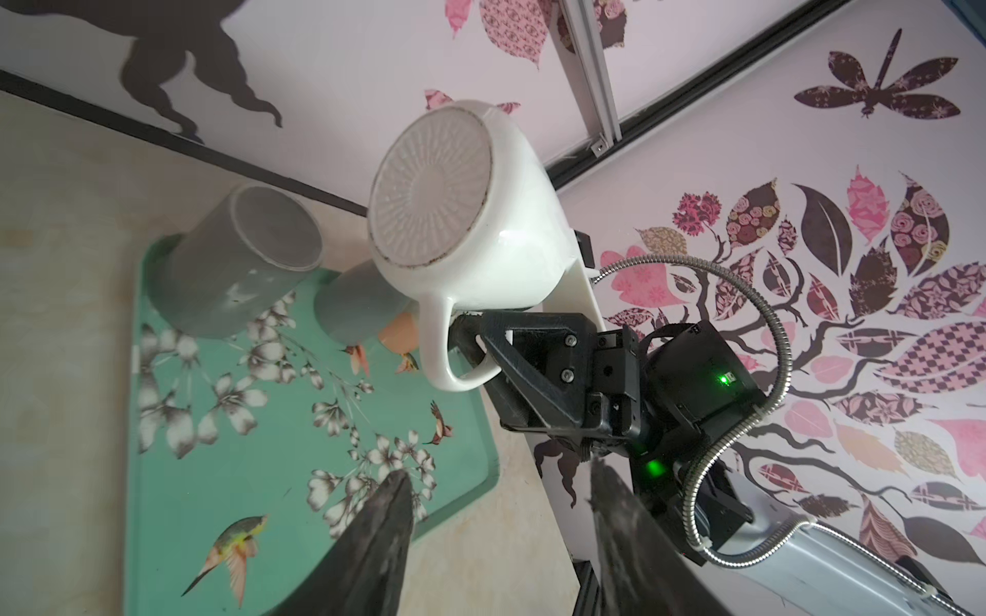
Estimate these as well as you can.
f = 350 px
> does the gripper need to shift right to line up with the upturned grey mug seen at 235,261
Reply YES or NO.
NO
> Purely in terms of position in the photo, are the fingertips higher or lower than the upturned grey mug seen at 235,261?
lower
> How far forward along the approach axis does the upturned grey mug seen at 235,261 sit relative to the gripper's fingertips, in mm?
169 mm
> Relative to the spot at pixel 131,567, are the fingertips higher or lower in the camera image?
higher
